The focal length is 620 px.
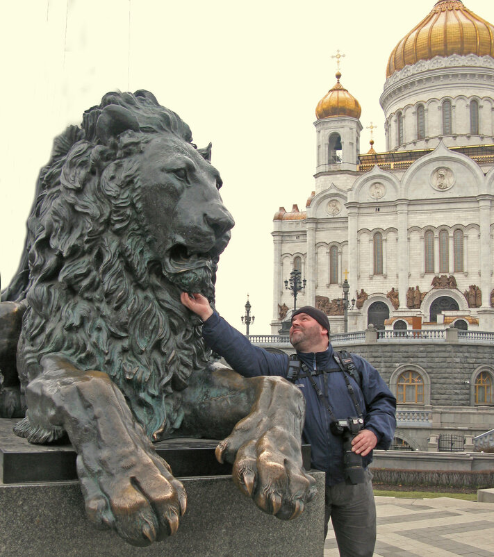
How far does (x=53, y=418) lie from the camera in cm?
193

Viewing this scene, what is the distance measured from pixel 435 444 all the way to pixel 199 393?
19365 mm

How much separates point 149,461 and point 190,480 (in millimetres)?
354

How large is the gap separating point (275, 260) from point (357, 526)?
4703cm

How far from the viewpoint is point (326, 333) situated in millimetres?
3268

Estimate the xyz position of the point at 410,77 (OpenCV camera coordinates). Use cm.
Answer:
(1380, -1692, 5200)

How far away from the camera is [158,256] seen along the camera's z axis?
7.62 ft

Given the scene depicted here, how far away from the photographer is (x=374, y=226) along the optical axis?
4684 centimetres

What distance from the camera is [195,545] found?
2.03m

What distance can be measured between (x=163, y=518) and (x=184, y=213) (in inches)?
42.5

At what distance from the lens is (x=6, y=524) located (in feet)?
5.82

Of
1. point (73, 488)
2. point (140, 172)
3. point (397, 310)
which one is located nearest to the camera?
point (73, 488)

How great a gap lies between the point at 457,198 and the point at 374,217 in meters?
6.10

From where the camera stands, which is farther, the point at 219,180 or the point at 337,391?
the point at 337,391

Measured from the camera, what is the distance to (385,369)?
2842cm

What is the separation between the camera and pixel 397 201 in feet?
150

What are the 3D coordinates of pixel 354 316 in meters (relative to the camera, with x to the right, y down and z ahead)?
(7.88, 2.77, 45.22)

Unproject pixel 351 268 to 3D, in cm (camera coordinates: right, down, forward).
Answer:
(782, -76, 4634)

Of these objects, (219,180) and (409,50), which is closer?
(219,180)

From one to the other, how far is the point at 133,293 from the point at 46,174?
0.77 metres

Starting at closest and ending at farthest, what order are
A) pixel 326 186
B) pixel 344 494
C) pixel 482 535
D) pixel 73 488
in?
1. pixel 73 488
2. pixel 344 494
3. pixel 482 535
4. pixel 326 186

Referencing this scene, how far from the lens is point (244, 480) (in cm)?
179

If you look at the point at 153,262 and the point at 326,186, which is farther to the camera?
the point at 326,186
